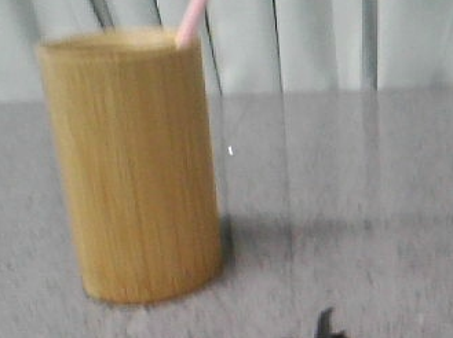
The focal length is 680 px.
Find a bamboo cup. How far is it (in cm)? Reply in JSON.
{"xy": [124, 91], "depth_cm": 31.9}
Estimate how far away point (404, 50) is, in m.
0.741
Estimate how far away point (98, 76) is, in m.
0.315
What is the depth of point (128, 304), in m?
0.363
